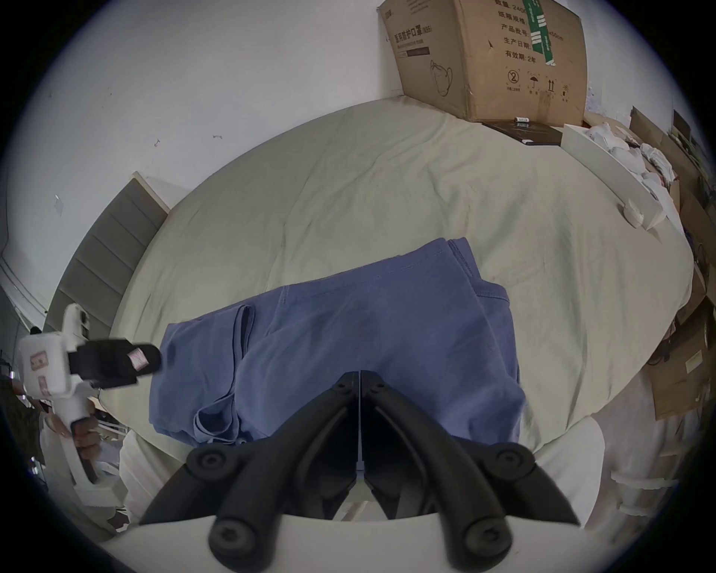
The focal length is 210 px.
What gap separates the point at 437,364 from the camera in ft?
0.45

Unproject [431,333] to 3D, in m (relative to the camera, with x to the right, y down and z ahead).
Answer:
(0.056, 0.035, 0.152)

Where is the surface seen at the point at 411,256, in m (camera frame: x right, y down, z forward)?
(0.052, -0.029, 0.200)

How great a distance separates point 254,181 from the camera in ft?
1.59

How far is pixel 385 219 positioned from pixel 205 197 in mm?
754

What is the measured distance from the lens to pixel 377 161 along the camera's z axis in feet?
1.12

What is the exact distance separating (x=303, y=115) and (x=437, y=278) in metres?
1.05

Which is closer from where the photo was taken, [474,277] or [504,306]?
[504,306]

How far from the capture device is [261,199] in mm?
395

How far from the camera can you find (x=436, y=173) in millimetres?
278

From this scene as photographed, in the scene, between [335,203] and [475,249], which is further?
[335,203]

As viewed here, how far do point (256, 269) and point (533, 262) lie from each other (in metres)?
0.34

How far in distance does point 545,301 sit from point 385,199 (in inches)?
8.98

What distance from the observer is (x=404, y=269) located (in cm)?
19.7

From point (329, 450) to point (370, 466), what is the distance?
3.5 centimetres

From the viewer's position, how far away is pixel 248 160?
68.1 cm

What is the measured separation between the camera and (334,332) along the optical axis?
18.7cm

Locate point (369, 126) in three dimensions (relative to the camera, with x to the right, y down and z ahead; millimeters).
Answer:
(33, -444, 478)

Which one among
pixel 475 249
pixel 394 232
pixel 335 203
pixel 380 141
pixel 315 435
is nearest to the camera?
pixel 315 435

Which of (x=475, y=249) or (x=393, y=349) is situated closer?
(x=393, y=349)

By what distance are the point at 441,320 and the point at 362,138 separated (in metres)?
0.47

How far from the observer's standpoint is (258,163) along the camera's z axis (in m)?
0.58

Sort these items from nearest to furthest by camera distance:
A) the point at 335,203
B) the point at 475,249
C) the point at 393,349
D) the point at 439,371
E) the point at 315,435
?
the point at 315,435 < the point at 439,371 < the point at 393,349 < the point at 475,249 < the point at 335,203
